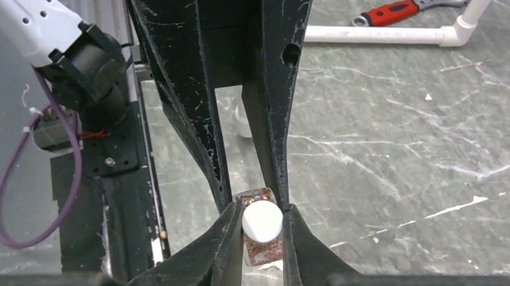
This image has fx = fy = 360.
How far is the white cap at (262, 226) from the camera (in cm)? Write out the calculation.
Real size ≈ 1.6 cm
Edge pixels: (262, 200), (262, 243)
Size in pixels = 243 - 200 = 43 px
Depth = focal length × real size / size in pixels = 360 × 1.6 / 43 = 13.4 cm
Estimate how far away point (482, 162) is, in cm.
52.9
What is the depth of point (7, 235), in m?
0.447
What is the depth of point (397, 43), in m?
0.623
